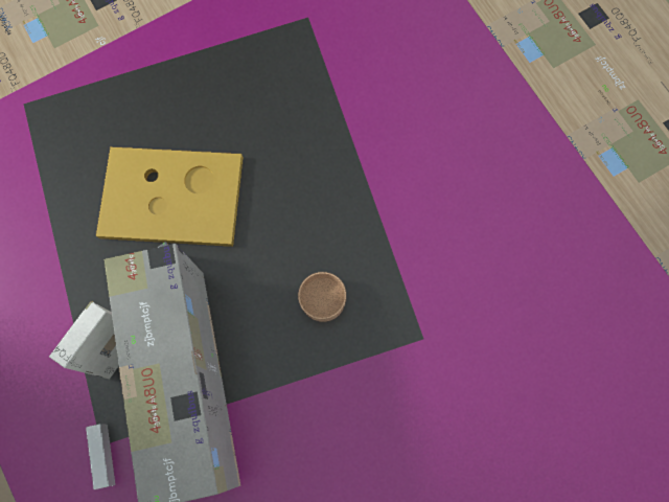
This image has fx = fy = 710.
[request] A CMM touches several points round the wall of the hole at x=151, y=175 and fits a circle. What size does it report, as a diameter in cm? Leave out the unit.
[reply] 1.7
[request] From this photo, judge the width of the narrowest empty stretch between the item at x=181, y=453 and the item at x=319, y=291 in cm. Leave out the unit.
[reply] 9.9
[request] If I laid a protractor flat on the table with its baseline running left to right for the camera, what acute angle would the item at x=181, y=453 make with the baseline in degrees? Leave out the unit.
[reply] 78
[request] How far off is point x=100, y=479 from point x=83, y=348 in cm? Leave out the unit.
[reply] 15.0
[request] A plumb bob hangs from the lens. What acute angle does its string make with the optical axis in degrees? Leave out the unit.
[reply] 15
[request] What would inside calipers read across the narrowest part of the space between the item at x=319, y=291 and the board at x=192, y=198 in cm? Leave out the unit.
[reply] 9.4
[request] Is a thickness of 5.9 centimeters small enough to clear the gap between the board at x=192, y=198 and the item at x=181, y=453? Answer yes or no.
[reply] No.
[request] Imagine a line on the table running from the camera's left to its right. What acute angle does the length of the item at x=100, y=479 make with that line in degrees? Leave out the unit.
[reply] 77
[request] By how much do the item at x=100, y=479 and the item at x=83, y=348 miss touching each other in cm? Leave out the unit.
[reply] 4.7
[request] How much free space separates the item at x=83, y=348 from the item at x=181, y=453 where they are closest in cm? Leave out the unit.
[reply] 0.6
